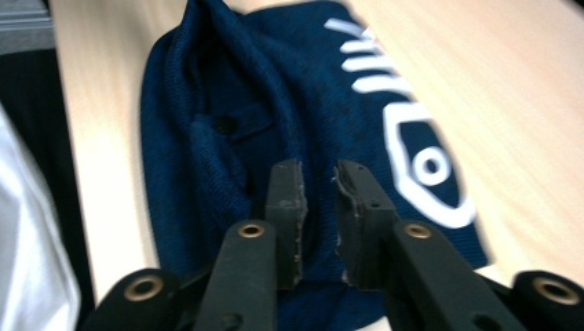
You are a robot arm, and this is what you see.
The spot at [514, 17] sits 36.6 centimeters from the camera.
The camera sees the spot at [569, 192] at a depth of 23.2 centimeters.
In camera coordinates, the spot at [402, 76] has a depth of 26.4 centimeters.
The camera is separated from the spot at [394, 213] by 7.3 centimeters.
The estimated depth of the spot at [313, 90] from the camera is 14.7 centimeters.
Looking at the spot at [254, 59] and the spot at [299, 156], what sits nearer the lens is the spot at [299, 156].
